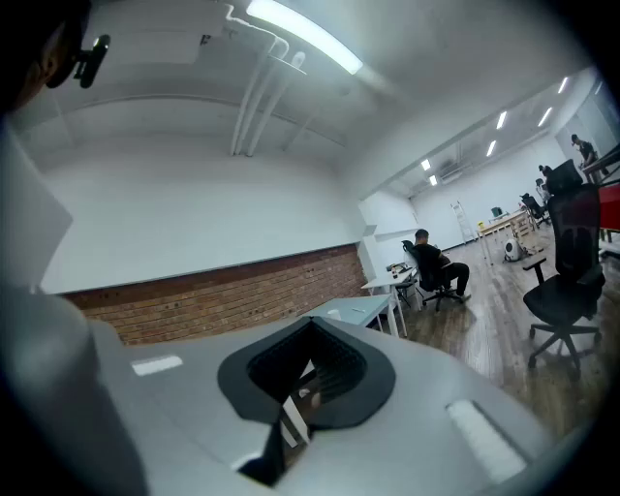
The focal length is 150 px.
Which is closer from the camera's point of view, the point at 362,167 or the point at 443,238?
the point at 362,167

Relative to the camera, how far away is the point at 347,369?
67 millimetres

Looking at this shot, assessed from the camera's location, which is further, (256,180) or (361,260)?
(361,260)

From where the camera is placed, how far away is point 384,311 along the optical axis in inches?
79.49

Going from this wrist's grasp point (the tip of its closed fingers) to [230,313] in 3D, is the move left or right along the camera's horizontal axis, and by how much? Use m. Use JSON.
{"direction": "left", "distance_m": 0.691}

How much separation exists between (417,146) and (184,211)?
2754 millimetres

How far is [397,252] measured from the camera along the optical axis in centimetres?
336.9

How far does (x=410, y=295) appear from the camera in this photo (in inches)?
100.21

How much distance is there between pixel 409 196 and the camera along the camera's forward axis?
4.58 meters

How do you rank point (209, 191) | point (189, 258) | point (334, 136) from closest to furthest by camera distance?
point (189, 258) → point (209, 191) → point (334, 136)

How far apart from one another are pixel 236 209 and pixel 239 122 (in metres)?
0.87

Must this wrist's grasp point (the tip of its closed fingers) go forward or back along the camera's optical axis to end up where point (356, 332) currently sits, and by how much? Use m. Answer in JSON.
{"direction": "back", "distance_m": 0.021}

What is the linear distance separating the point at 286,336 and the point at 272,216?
1539 millimetres

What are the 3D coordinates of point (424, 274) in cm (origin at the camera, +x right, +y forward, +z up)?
(164.7, 178.8, -41.2)

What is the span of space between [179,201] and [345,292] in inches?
84.79

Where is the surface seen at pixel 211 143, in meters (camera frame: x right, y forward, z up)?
(-1.170, 1.321, 1.209)

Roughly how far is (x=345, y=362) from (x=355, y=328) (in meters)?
0.03

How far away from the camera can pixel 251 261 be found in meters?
1.26

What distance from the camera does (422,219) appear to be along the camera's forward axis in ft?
14.69

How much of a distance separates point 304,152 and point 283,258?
1.82 meters

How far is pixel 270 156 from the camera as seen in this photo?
5.858 feet

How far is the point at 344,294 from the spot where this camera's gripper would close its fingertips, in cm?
197.5

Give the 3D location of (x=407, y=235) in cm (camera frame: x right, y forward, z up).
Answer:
(305.9, 415.4, 32.9)

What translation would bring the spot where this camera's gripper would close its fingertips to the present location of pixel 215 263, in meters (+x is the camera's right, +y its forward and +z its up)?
(-0.772, 0.964, -0.084)

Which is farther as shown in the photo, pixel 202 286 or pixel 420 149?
pixel 420 149

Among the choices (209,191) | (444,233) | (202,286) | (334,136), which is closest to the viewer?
(202,286)

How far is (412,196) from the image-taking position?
180.67 inches
